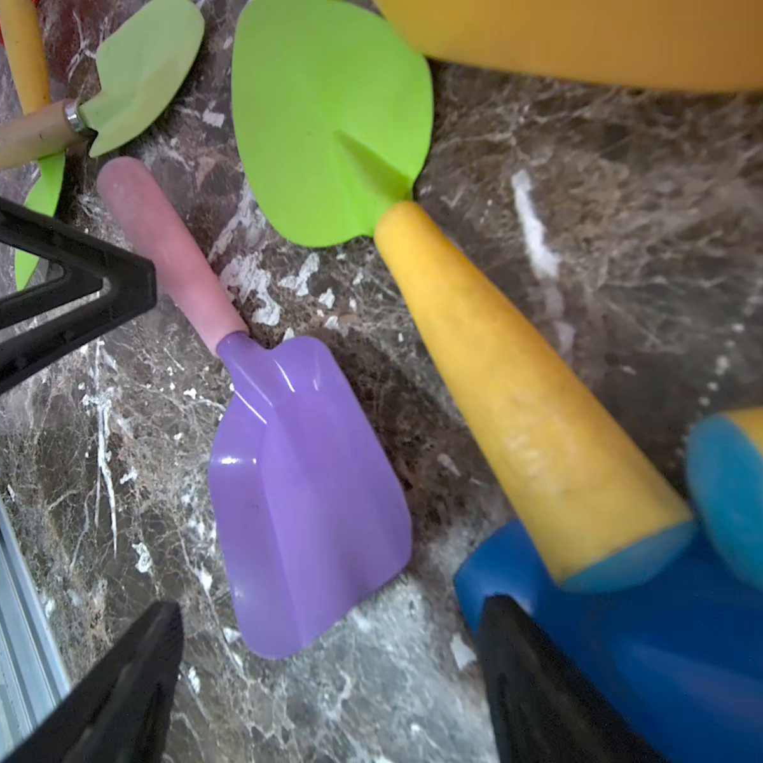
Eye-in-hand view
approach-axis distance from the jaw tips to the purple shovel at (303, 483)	41 mm.
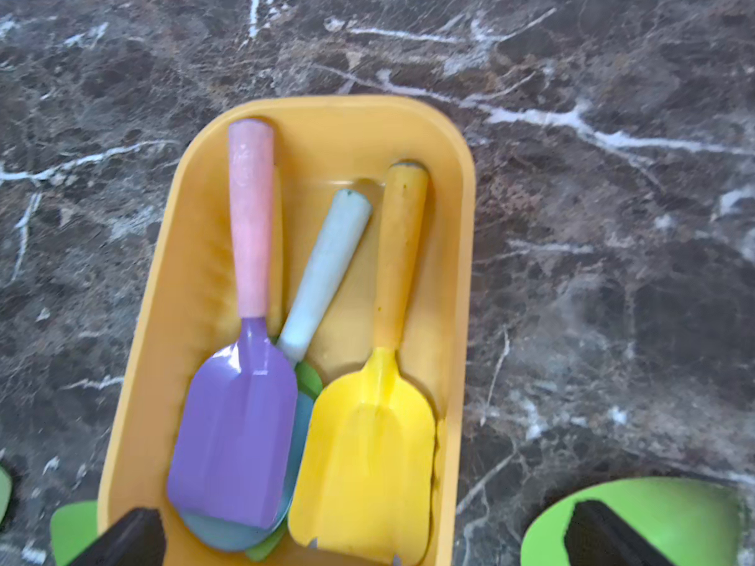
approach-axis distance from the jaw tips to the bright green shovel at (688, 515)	69 mm.
